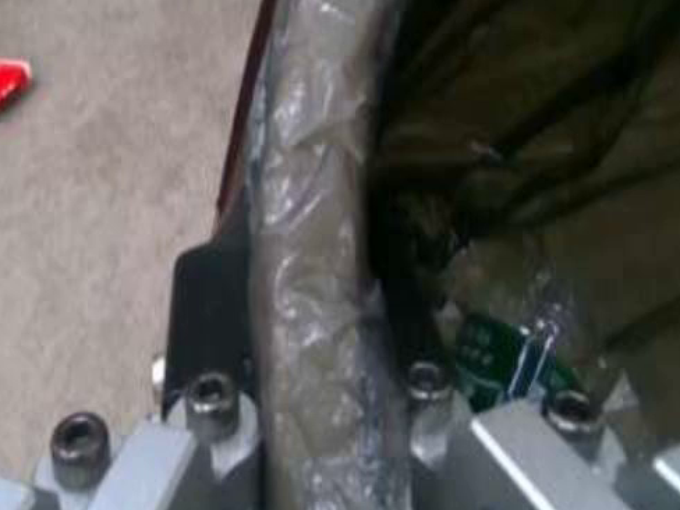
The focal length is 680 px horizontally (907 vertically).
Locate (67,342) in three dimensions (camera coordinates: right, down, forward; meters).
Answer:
(-0.249, 0.061, 0.593)

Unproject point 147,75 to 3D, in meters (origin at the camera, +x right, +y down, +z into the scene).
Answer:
(-0.230, -0.159, 0.780)

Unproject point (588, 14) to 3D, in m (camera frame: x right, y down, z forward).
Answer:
(0.071, -0.053, 0.210)

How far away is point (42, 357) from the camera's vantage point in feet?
1.919

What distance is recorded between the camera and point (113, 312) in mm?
613

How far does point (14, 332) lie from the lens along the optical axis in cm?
59.4

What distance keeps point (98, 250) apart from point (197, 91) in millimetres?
201

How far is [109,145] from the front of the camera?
2.364 ft

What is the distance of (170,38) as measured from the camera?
0.818m

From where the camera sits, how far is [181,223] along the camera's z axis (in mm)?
673

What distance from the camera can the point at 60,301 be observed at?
0.615m

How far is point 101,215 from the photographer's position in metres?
0.672

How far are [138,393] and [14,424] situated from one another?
0.108m

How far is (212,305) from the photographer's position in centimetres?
11.5
